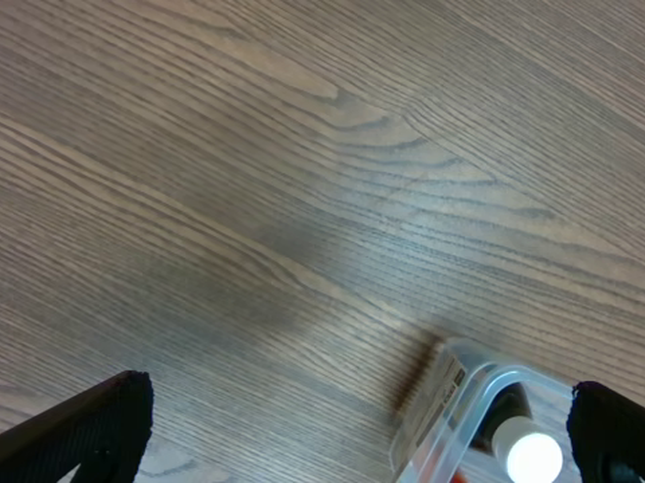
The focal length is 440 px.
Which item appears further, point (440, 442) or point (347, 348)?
point (347, 348)

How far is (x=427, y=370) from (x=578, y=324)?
126 mm

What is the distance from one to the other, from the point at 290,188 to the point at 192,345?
130 mm

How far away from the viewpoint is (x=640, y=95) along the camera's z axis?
31.5 cm

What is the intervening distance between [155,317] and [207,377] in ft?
0.183

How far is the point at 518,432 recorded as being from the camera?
0.706 feet

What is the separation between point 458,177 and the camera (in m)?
0.313

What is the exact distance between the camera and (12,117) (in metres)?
0.298

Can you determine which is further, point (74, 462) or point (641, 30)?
point (641, 30)

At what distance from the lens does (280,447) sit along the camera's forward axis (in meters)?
0.321

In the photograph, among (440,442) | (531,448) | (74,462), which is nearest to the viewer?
(74,462)

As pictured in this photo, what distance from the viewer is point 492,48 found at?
12.11 inches

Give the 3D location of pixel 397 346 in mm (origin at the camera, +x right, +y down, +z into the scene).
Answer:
(56, 78, 320)

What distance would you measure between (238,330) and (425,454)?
0.148m

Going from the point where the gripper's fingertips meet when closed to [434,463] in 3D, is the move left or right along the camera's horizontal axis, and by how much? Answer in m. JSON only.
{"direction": "right", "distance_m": 0.056}

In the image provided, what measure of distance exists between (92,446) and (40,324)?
27.3cm

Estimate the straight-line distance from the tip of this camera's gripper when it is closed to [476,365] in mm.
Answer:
192

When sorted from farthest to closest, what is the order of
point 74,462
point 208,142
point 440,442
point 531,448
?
point 208,142 > point 440,442 > point 531,448 > point 74,462

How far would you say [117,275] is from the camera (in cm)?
30.7

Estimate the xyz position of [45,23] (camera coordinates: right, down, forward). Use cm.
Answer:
(-17.7, -14.0, 29.5)

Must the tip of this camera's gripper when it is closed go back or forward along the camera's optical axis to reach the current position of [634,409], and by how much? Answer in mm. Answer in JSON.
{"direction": "back", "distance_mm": 23}

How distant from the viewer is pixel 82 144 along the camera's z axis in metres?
0.300

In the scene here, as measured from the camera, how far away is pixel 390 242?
314mm

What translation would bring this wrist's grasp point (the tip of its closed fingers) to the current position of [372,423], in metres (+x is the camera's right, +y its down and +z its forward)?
(0.031, 0.102, 0.228)

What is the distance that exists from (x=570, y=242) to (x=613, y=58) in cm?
14.4

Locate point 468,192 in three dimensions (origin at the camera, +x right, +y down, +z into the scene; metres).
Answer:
(0.108, -0.036, 0.314)

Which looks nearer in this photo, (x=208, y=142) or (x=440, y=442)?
(x=440, y=442)
